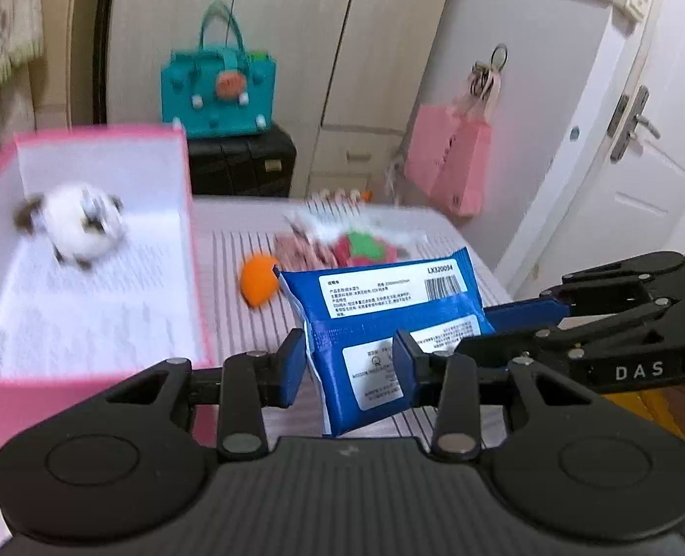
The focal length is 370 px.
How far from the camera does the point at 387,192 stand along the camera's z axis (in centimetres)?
133.2

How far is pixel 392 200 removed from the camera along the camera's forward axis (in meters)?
1.32

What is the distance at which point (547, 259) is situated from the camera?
0.95 meters

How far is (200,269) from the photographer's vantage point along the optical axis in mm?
350

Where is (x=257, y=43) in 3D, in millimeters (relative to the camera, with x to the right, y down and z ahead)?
(-253, -681, 890)

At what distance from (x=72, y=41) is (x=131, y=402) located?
1.26 m

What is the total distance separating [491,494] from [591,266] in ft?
4.24

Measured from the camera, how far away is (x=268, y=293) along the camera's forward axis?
32.9cm

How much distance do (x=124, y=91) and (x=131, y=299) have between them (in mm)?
885

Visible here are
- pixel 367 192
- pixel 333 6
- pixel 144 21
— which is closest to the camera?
pixel 144 21

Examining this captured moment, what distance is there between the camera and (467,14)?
0.94 metres

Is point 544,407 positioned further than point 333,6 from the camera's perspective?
No

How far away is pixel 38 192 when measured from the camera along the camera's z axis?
0.974ft

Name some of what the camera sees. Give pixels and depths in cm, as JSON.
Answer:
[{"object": "white door", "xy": [636, 136], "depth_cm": 65.9}, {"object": "teal bag", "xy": [219, 92], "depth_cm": 77.9}, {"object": "black suitcase", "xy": [244, 165], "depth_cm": 92.3}, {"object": "orange plush", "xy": [259, 283], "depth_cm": 32.4}, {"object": "white plush", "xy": [80, 222], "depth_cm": 27.0}]

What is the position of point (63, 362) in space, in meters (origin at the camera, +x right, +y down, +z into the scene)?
(-0.220, 0.072, 0.222)

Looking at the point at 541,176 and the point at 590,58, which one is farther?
the point at 541,176

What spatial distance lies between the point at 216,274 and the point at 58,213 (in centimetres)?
17.4

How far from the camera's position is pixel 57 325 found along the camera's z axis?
0.802 ft
